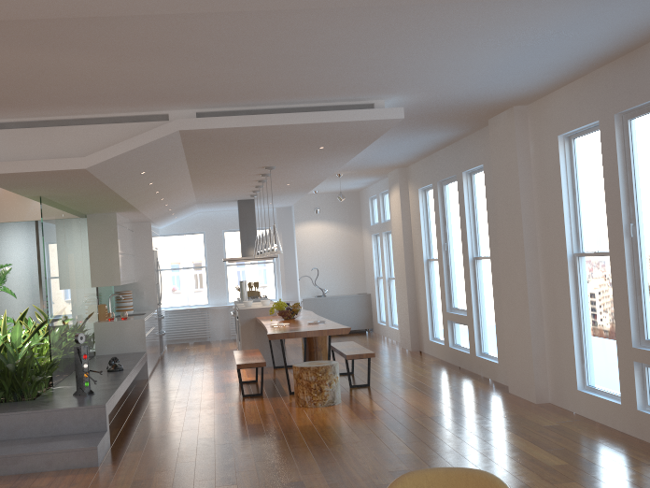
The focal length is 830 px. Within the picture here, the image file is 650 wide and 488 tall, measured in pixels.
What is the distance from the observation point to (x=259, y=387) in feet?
31.7

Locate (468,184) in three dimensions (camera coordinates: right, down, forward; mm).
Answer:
(1656, -686, 9640)

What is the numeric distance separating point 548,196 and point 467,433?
2.20 meters

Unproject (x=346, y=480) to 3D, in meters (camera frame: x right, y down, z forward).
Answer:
(0.13, 1.53, 5.37)

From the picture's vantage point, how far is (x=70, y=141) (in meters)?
6.46

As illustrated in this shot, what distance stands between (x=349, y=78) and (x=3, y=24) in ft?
8.43

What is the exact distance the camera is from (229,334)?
53.5 feet

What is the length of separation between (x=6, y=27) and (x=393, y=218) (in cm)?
912

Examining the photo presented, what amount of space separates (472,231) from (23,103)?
17.9 ft

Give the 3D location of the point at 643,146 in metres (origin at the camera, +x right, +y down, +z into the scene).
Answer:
(2.21, -0.68, 5.82)

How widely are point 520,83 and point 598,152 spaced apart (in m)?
0.81

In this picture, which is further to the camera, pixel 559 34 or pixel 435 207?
pixel 435 207

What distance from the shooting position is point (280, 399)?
8.71 meters

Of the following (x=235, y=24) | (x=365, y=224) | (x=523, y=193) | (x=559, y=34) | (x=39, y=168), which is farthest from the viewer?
(x=365, y=224)

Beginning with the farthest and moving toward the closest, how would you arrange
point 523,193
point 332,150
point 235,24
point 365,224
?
1. point 365,224
2. point 332,150
3. point 523,193
4. point 235,24

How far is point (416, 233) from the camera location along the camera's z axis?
11935 mm

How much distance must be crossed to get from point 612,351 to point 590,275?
642 millimetres

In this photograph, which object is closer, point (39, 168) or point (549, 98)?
point (39, 168)

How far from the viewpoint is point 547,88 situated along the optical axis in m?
6.85

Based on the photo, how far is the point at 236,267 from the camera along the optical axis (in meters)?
16.4

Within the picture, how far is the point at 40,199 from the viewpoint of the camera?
26.7ft

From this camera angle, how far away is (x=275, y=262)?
651 inches

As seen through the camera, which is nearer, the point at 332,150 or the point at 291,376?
the point at 332,150
